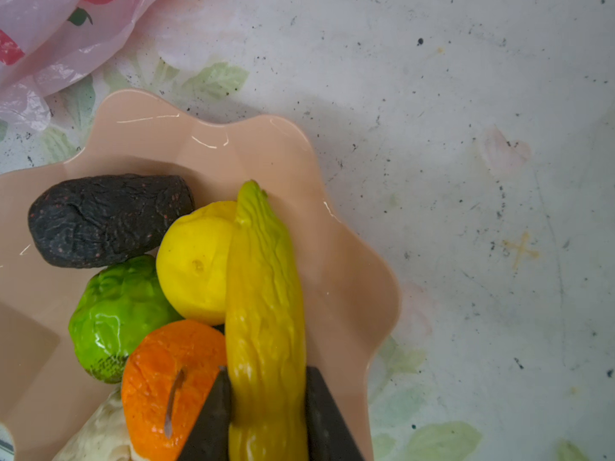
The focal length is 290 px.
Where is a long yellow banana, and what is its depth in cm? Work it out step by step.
Pixel: (263, 297)
Edge pixels: (225, 322), (304, 320)
Size in pixels = sqrt((304 - 225)^2 + (322 - 320)^2) = 79 px
Real size: about 2.5 cm
Distance = focal length * real size / size in pixels = 290 * 2.5 / 79 = 9.2 cm
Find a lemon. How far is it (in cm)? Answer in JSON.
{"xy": [192, 256], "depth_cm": 14.8}
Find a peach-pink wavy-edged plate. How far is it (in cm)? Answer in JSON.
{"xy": [10, 374], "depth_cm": 17.6}
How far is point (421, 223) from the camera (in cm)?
21.2
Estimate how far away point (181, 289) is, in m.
0.148
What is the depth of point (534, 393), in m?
0.200
